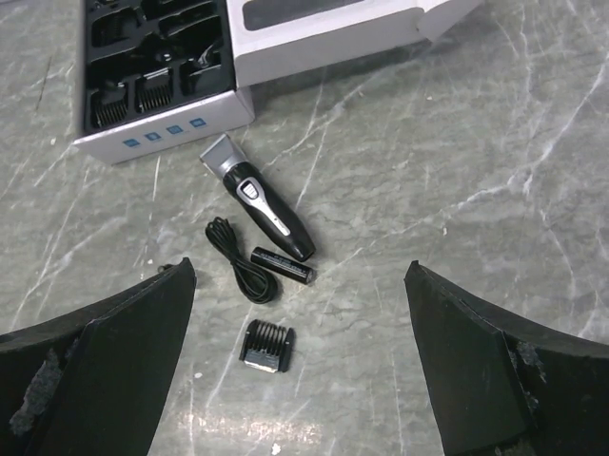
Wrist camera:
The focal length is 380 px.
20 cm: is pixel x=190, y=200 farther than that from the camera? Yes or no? yes
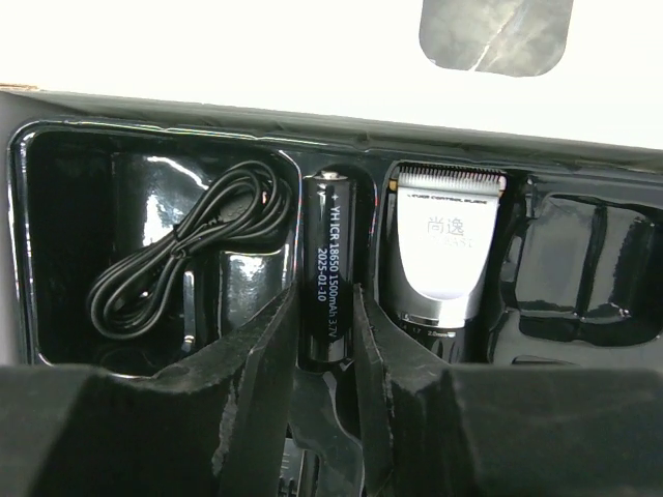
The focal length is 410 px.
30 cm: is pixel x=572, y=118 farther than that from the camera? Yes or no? no
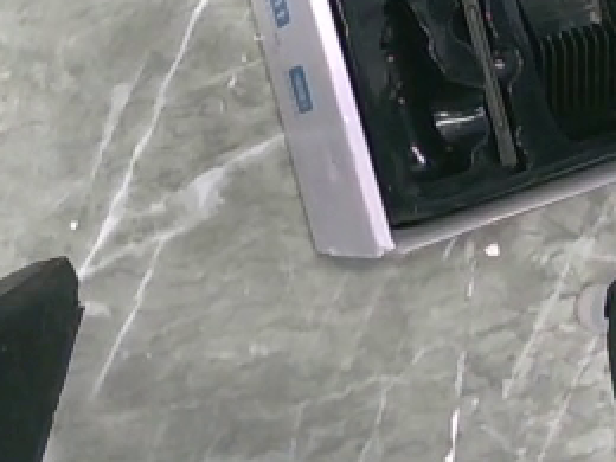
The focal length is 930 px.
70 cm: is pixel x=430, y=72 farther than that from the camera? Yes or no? no
